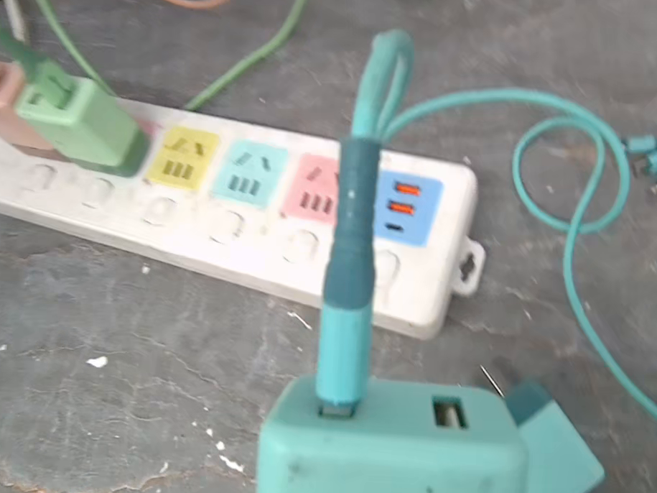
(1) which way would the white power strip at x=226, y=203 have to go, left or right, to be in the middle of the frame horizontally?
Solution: right
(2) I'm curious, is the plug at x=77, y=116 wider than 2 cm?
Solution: yes
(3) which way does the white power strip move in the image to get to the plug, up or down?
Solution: up
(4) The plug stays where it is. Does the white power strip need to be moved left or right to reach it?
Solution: left
